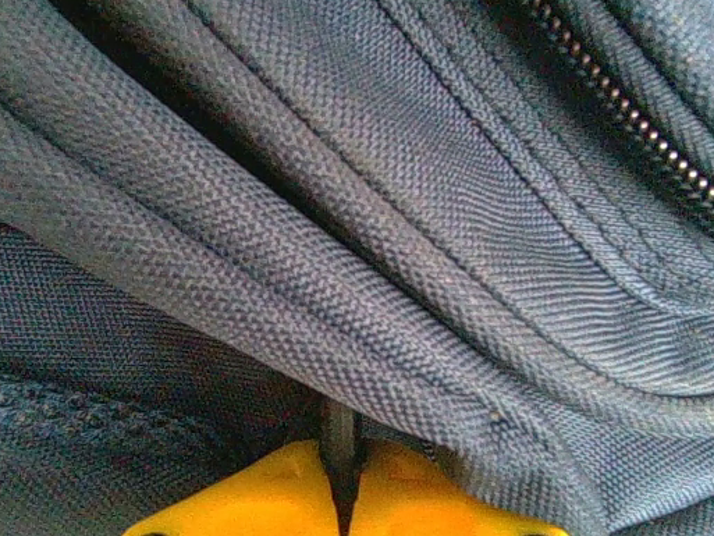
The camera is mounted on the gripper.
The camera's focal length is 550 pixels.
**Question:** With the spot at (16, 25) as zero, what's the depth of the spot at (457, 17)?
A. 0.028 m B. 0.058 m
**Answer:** A. 0.028 m

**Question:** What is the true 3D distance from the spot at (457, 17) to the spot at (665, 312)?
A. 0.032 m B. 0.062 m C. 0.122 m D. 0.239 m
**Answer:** B. 0.062 m

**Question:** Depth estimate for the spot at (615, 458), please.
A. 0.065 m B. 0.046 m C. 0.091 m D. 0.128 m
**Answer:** C. 0.091 m

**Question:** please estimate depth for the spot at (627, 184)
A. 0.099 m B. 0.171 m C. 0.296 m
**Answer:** A. 0.099 m

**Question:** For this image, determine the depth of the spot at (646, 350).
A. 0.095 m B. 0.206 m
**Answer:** A. 0.095 m

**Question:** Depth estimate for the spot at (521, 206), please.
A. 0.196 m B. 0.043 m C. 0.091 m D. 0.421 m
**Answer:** C. 0.091 m

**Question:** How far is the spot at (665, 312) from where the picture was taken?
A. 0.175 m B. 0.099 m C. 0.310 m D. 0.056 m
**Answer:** B. 0.099 m

